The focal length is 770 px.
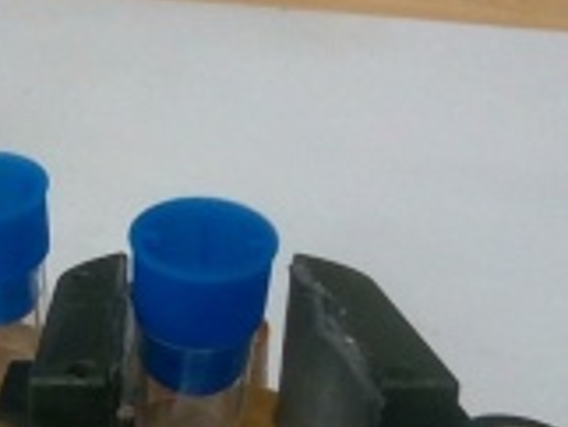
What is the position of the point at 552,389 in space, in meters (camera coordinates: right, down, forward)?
(0.073, 0.049, 0.226)

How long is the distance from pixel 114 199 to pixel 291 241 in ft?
0.229

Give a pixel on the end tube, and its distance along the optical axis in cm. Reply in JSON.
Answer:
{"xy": [199, 337], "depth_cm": 7.6}

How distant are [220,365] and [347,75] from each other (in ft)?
0.969

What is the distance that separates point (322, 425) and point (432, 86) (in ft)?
0.951

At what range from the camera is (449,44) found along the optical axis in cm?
38.6

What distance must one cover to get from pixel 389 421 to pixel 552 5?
17.16 inches

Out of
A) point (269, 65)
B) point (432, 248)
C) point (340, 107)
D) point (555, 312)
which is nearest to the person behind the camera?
point (555, 312)

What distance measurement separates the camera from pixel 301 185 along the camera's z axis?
11.72 inches

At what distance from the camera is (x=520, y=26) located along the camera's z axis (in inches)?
17.43

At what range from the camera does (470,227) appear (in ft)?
0.923

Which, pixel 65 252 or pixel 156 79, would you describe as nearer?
pixel 65 252

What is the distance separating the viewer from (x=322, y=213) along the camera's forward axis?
0.285m

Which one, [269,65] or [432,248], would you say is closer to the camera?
[432,248]

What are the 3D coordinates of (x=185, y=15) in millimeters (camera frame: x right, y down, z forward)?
(-54, -104, 414)

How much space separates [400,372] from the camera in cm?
7.2

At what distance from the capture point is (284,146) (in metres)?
0.319

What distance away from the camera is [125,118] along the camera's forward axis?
334 mm
